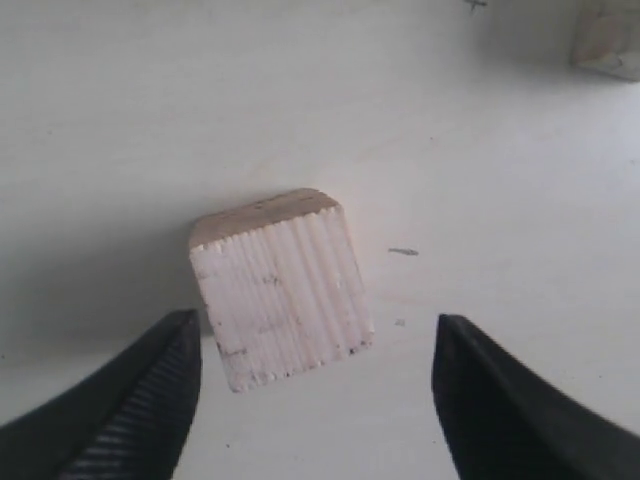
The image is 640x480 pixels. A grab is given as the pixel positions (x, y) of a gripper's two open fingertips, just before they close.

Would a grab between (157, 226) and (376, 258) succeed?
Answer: Yes

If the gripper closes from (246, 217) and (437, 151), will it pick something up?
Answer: No

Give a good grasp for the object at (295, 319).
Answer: [[178, 303], [366, 245]]

